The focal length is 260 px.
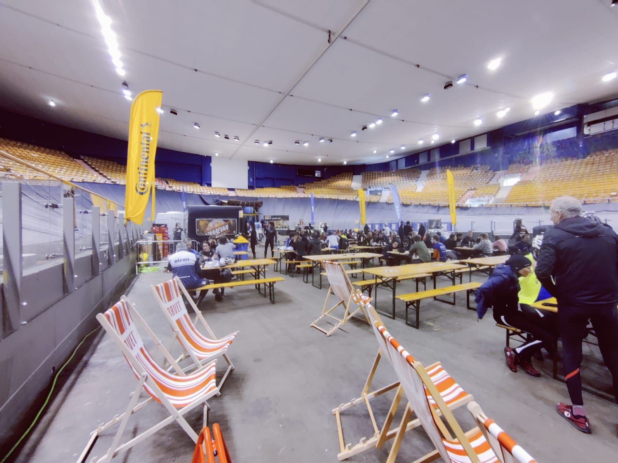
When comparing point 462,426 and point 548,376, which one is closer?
point 462,426

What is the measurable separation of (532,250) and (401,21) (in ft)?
18.2

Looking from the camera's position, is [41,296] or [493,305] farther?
[493,305]

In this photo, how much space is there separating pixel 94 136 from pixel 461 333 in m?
19.1

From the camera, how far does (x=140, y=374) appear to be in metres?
1.57

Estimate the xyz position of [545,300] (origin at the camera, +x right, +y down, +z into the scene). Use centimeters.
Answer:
(258, 75, 286)

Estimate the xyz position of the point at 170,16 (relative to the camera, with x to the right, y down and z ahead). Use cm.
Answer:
(-296, -459, 560)

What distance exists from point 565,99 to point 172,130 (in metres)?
17.7

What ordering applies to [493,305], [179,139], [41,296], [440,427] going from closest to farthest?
[440,427] < [41,296] < [493,305] < [179,139]

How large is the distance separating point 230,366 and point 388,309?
9.74ft

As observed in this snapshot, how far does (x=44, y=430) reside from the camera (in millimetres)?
1934

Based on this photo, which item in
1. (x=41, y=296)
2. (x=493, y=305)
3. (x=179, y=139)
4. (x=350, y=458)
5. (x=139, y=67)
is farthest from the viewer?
(x=179, y=139)

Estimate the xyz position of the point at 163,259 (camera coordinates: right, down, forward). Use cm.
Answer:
(-553, 108, 1002)

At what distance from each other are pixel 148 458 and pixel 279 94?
1007 centimetres

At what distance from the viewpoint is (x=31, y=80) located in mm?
8570

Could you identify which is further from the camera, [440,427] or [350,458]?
[350,458]

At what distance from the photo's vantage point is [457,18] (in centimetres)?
571

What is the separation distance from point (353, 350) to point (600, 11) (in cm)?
861

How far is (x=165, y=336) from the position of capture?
3648 mm

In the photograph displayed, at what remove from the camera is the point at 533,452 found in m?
1.70

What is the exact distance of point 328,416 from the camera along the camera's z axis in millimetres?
2055

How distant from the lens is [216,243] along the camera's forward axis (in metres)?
7.45

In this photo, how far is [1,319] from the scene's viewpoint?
179cm
